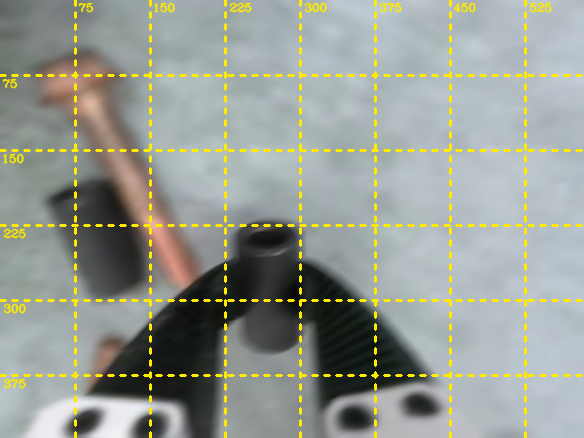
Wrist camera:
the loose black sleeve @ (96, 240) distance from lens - 12.1 centimeters
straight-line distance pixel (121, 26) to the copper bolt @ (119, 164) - 3.6 centimeters
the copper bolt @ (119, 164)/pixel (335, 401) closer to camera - pixel (335, 401)
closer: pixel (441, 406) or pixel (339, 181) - pixel (441, 406)
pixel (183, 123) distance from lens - 12.2 centimeters
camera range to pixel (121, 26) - 10.8 centimeters
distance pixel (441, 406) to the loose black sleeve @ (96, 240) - 9.9 centimeters
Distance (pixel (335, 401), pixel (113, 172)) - 8.5 centimeters
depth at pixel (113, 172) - 11.8 centimeters
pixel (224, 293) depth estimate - 11.4 centimeters
